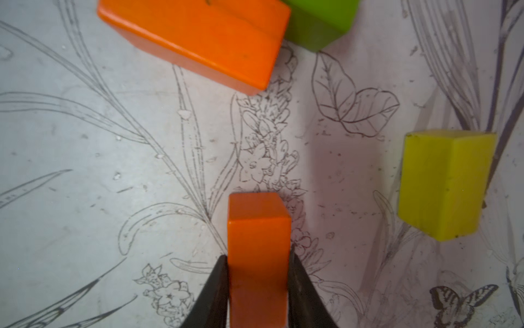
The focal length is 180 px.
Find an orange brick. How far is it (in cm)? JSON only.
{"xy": [259, 219], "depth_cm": 8.3}
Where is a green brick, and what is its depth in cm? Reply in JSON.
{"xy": [321, 21], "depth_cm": 7.4}
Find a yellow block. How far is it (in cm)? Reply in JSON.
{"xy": [446, 162], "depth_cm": 10.3}
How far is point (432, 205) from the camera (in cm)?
11.3
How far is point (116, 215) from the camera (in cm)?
10.1
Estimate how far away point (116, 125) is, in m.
0.092
